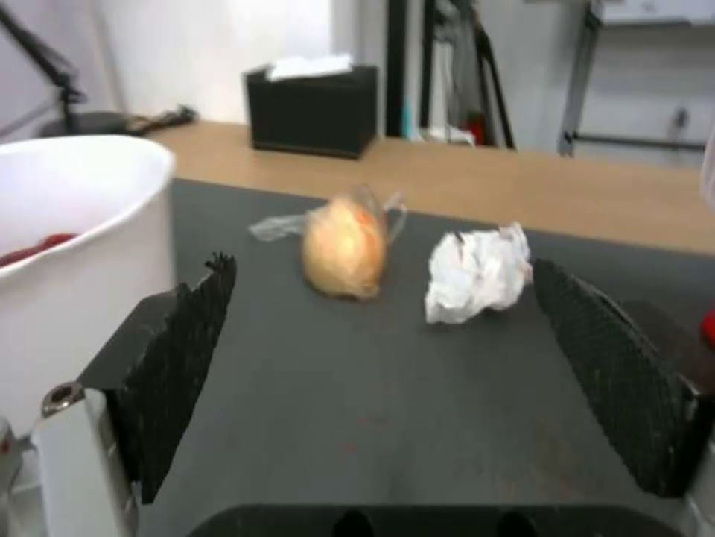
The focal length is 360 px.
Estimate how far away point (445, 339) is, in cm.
28.2
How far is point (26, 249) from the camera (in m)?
0.312
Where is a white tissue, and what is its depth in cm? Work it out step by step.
Location: (289, 68)
Opposite edges: (268, 70), (351, 61)
Apparent span = sqrt((351 - 268)^2 + (70 - 61)^2) = 83 px
Actual span: about 14.0 cm
Depth = focal length * actual span / apparent span = 360 * 14.0 / 83 = 60.7 cm
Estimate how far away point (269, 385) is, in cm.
24.6
